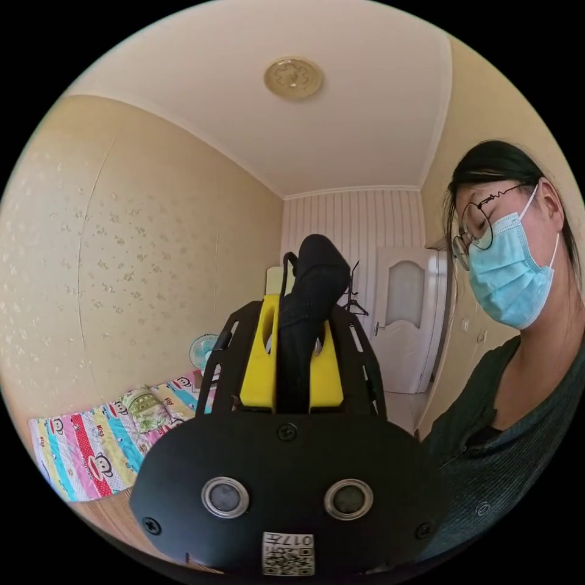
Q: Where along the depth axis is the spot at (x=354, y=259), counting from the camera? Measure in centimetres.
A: 287.4 cm
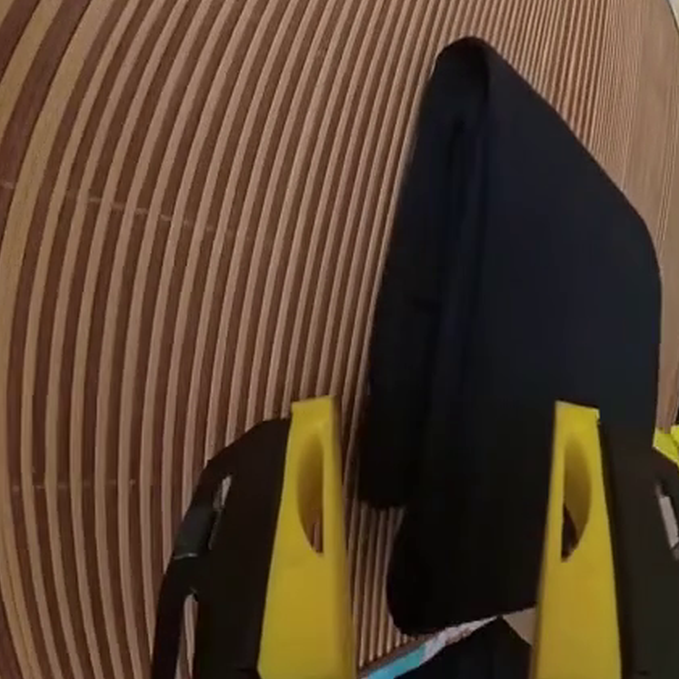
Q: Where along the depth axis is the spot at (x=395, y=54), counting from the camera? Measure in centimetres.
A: 27.5 cm
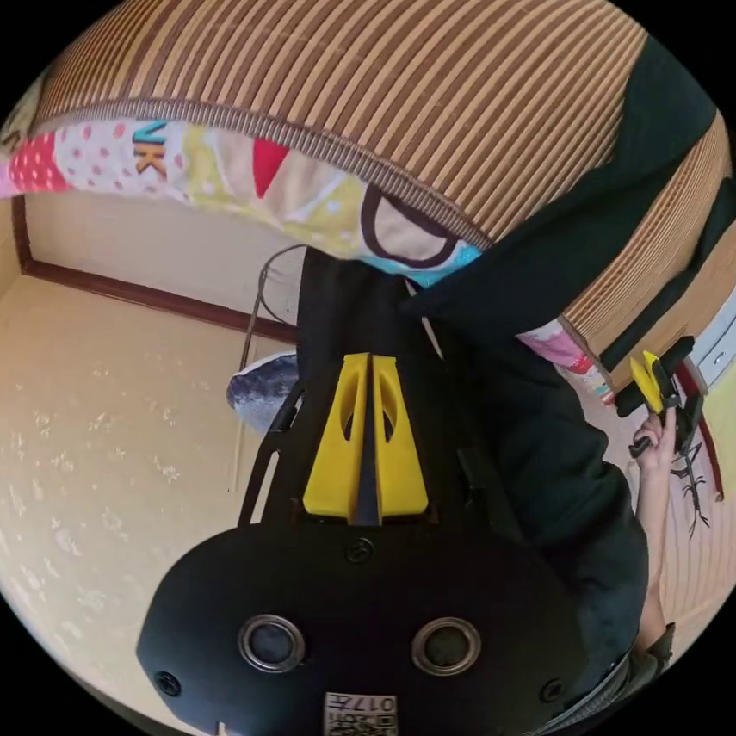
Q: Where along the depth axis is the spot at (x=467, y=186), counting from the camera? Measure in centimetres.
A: 14.7 cm
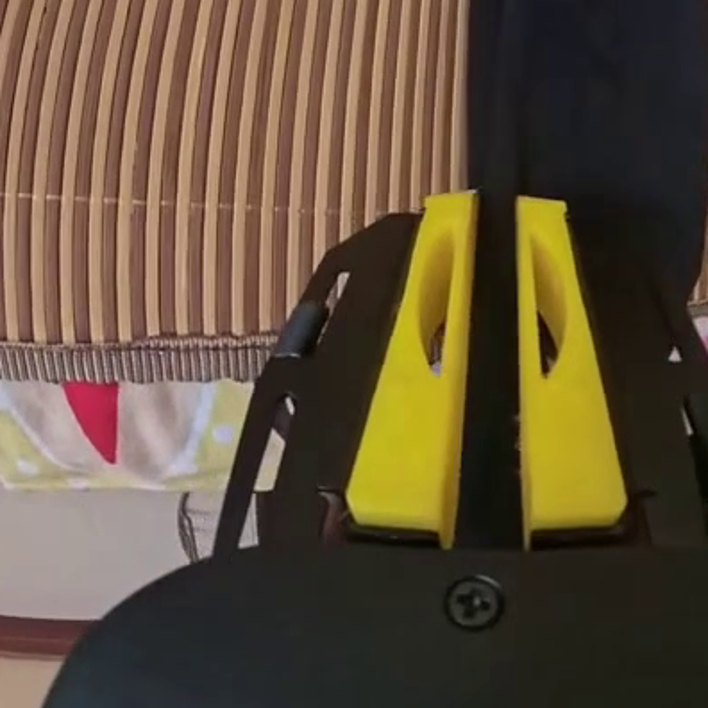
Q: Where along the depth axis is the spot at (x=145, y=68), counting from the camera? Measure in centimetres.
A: 19.2 cm
